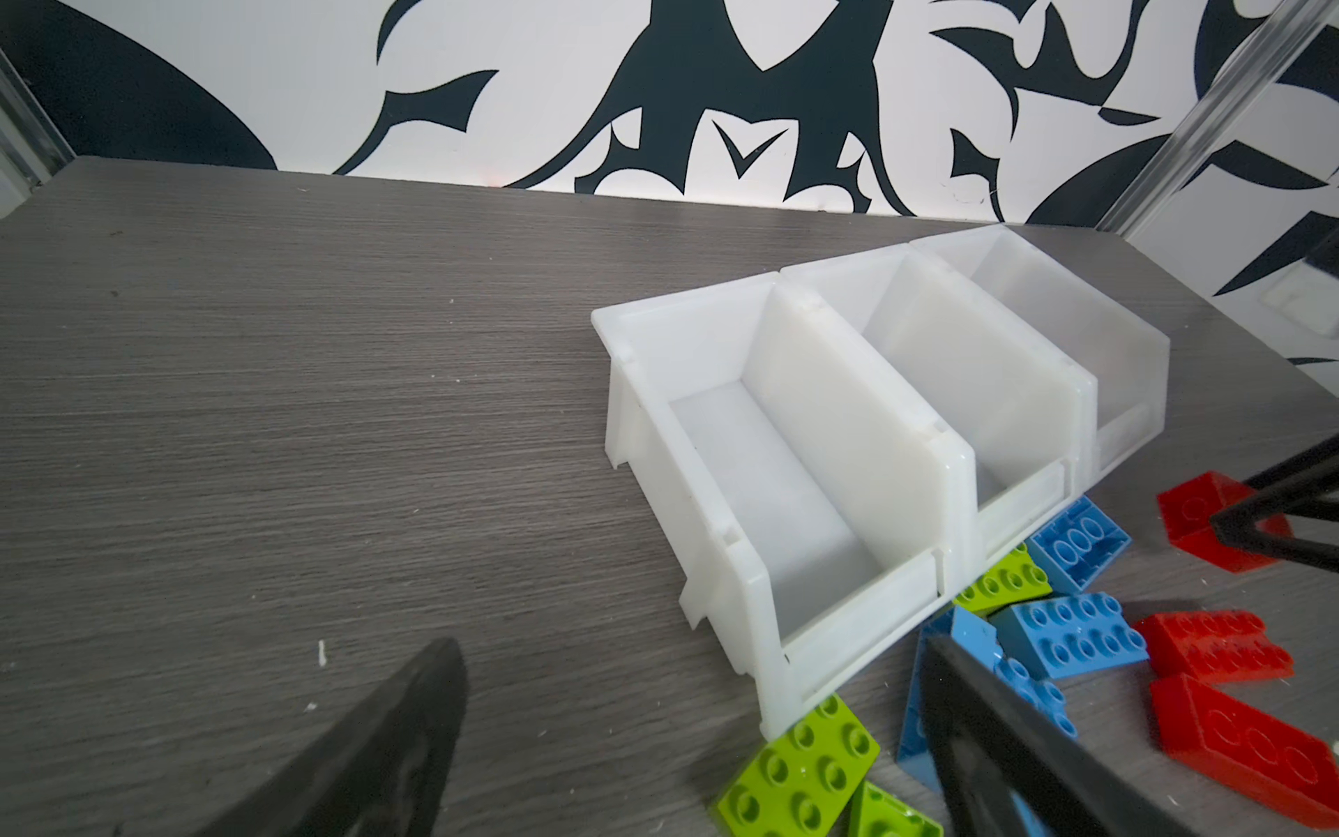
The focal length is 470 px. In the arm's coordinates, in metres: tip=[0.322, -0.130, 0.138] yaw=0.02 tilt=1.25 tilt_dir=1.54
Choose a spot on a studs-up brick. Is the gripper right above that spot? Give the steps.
Studs-up brick: at (1067, 637)
Where the gripper would land: (626, 779)
Error right in the picture ~ 0.218 m
Error up in the picture ~ 0.055 m
Picture right, in the arm's axes = (cos(yaw), sin(yaw)) = (cos(0.02), sin(0.02)) = (1.000, 0.020)
Picture up, in the arm's axes = (-sin(yaw), cos(yaw)) = (-0.020, 1.000)
Move = error right * picture right + error up * picture up = 0.218 * (1.000, 0.020) + 0.055 * (-0.020, 1.000) = (0.217, 0.059) m
Target = tip + move = (0.322, -0.130) + (0.217, 0.059) = (0.539, -0.071) m
Length of the move = sqrt(0.217**2 + 0.059**2) = 0.225 m
Lined up (within 0.02 m)? 0.225 >= 0.02, so no
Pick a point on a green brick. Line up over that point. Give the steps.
Green brick: at (792, 789)
Where the gripper would land: (626, 779)
Error right in the picture ~ 0.060 m
Error up in the picture ~ -0.004 m
Picture right, in the arm's axes = (cos(yaw), sin(yaw)) = (cos(0.02), sin(0.02)) = (1.000, 0.020)
Picture up, in the arm's axes = (-sin(yaw), cos(yaw)) = (-0.020, 1.000)
Move = error right * picture right + error up * picture up = 0.060 * (1.000, 0.020) + (-0.004) * (-0.020, 1.000) = (0.060, -0.003) m
Target = tip + move = (0.322, -0.130) + (0.060, -0.003) = (0.382, -0.133) m
Length of the move = sqrt(0.060**2 + (-0.003)**2) = 0.060 m
Already lined up (within 0.02 m)? 0.060 >= 0.02, so no
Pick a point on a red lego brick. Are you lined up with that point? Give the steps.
Red lego brick: at (1220, 736)
Where the gripper would land: (626, 779)
Error right in the picture ~ 0.270 m
Error up in the picture ~ 0.016 m
Picture right, in the arm's axes = (cos(yaw), sin(yaw)) = (cos(0.02), sin(0.02)) = (1.000, 0.020)
Picture up, in the arm's axes = (-sin(yaw), cos(yaw)) = (-0.020, 1.000)
Move = error right * picture right + error up * picture up = 0.270 * (1.000, 0.020) + 0.016 * (-0.020, 1.000) = (0.270, 0.021) m
Target = tip + move = (0.322, -0.130) + (0.270, 0.021) = (0.592, -0.109) m
Length of the move = sqrt(0.270**2 + 0.021**2) = 0.271 m
Lined up (within 0.02 m)? 0.271 >= 0.02, so no
